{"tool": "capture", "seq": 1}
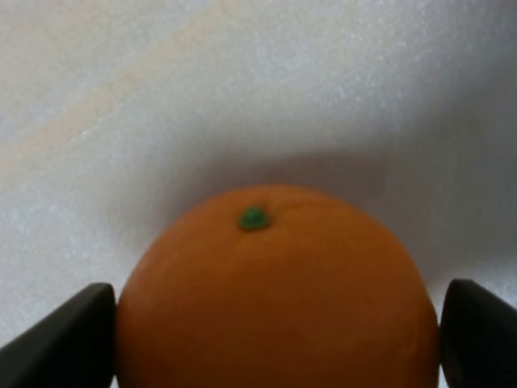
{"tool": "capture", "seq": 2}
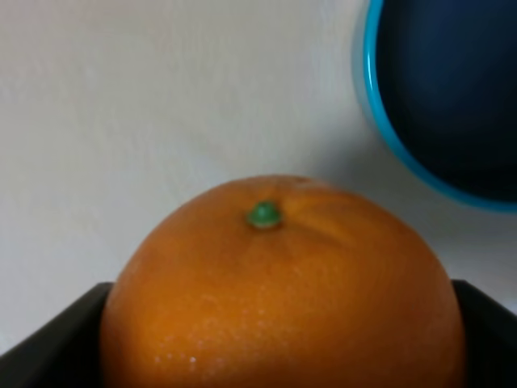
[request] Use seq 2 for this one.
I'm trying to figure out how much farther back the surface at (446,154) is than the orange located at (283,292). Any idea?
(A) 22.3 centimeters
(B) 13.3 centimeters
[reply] (B) 13.3 centimeters
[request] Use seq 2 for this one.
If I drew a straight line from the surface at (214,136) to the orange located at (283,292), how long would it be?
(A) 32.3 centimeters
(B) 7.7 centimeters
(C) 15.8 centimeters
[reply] (C) 15.8 centimeters
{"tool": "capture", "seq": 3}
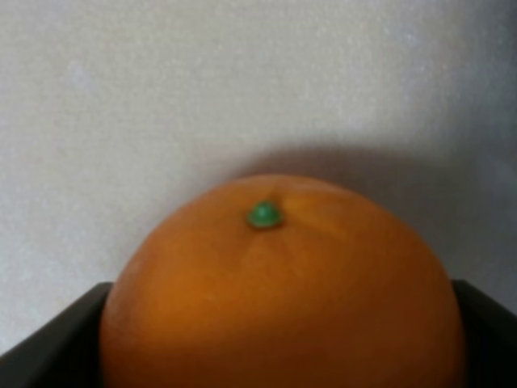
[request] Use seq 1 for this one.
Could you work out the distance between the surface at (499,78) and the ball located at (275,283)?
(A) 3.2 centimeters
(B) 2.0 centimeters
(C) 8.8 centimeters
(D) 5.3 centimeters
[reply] (C) 8.8 centimeters
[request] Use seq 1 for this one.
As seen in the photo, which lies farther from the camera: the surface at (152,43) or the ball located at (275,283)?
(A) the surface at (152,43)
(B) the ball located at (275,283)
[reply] (A) the surface at (152,43)
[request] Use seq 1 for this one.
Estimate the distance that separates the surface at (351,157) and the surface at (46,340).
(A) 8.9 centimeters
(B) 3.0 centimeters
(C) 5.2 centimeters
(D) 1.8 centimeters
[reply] (A) 8.9 centimeters
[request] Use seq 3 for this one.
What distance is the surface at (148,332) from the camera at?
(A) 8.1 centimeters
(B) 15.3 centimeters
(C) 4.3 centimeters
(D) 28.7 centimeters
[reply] (A) 8.1 centimeters
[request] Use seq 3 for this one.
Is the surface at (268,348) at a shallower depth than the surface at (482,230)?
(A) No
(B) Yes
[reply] (B) Yes
